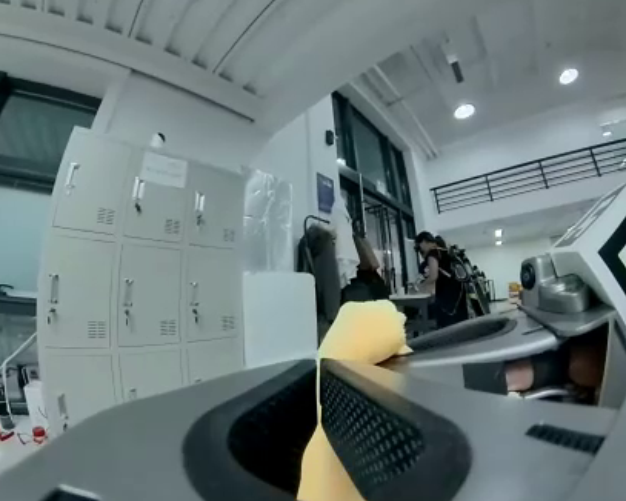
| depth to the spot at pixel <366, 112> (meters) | 4.51 |
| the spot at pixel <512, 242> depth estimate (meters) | 5.02 |
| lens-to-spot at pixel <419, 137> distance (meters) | 5.61 |
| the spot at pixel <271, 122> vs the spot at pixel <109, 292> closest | spot at pixel <109, 292> |
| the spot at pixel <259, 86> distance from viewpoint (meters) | 1.83 |
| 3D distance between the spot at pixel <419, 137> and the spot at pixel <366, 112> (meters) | 2.04 |
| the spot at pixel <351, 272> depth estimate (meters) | 1.87 |
